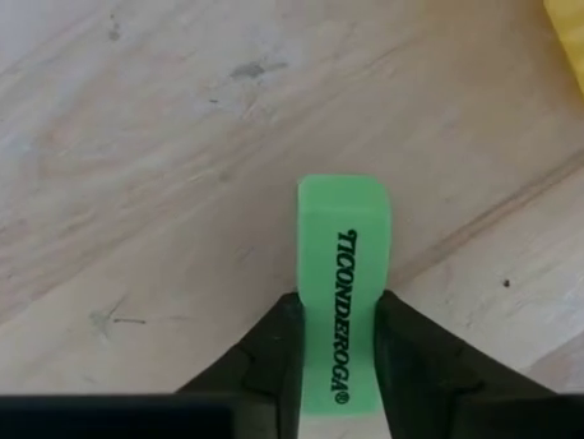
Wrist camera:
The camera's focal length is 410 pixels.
Camera frame vertical offset sign from the gripper axis for the green Ticonderoga eraser at x=343, y=260: Up
camera range to the green Ticonderoga eraser at x=343, y=260: 9 cm
